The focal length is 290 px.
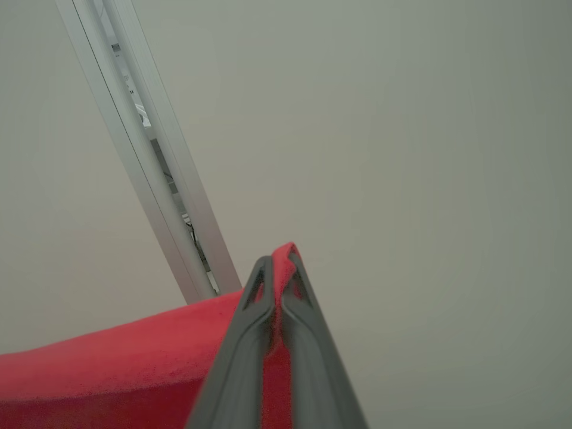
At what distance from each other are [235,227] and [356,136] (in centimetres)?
18.5

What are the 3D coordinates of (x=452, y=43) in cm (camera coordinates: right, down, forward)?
(18.2, -18.6, 33.6)

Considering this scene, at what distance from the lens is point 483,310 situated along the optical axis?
358mm

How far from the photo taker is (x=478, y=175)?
347 mm

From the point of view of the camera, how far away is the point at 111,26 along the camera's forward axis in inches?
13.40

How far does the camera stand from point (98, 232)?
37.4cm

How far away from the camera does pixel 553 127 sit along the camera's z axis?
0.336m

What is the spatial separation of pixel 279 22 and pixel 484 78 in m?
0.235

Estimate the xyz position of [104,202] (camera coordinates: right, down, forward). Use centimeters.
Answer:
(-23.3, -1.5, 37.1)

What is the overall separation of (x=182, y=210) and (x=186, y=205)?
1.4 cm

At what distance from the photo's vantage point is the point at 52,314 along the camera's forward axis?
384 millimetres

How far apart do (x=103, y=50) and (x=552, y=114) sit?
1.686 feet

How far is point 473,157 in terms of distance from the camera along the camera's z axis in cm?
34.6

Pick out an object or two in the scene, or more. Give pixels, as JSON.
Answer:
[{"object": "garment", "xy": [73, 375]}]

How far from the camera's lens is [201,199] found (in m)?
0.380
